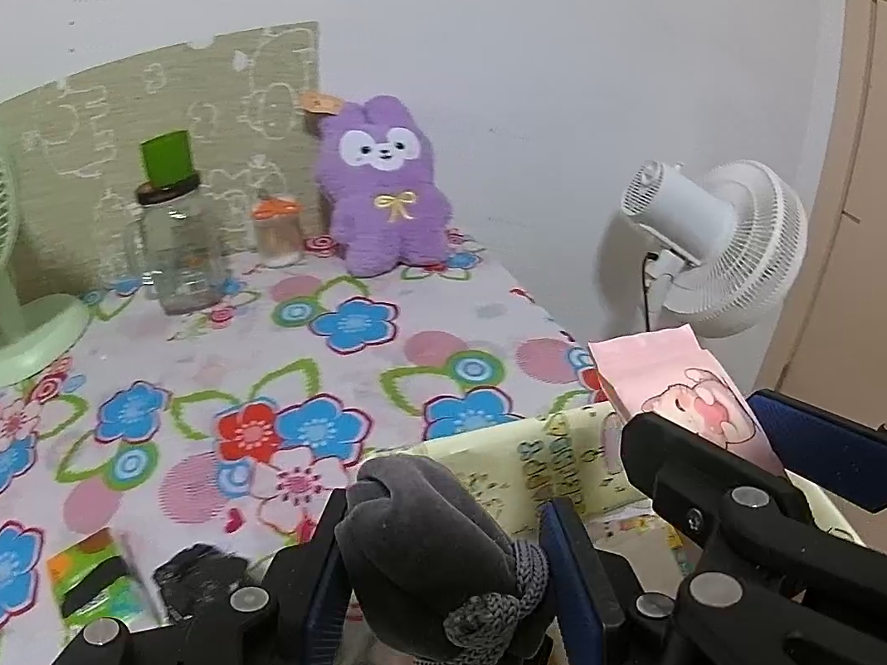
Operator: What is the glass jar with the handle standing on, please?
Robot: A flower-patterned cloth
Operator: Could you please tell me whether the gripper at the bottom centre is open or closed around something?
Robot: Closed around a soft item
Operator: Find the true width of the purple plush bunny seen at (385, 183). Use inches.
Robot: ~5 inches.
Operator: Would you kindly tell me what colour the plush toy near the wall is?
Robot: The plush toy is purple.
